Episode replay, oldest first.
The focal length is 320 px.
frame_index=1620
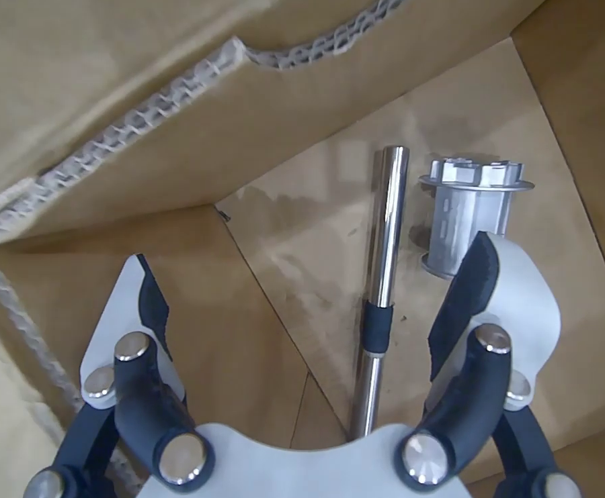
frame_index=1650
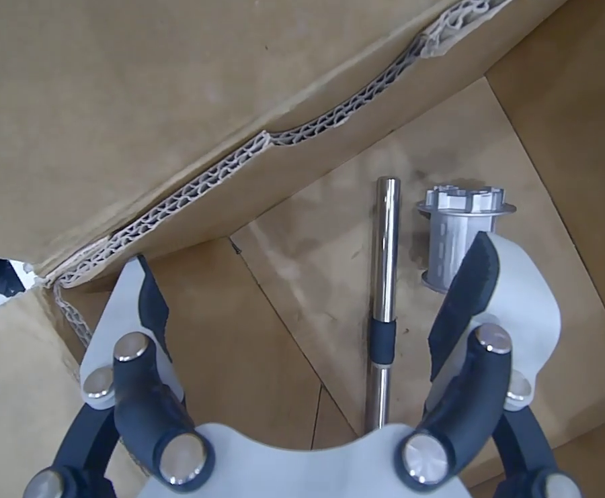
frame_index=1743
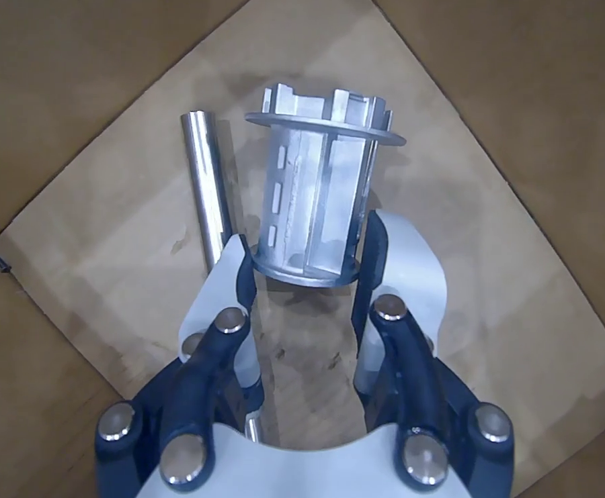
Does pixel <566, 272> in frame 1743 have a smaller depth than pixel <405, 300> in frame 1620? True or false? true
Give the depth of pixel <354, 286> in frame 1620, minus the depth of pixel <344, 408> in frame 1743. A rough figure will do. 11 centimeters
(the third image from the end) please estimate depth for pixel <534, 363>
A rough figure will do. about 8 centimeters
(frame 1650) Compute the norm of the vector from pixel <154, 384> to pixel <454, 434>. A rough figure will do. about 7 centimeters
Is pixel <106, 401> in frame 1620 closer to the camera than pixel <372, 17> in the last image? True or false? true
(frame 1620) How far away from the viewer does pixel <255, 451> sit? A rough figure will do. about 7 centimeters
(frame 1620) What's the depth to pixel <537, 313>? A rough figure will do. about 8 centimeters
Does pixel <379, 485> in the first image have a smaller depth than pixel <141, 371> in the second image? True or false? true
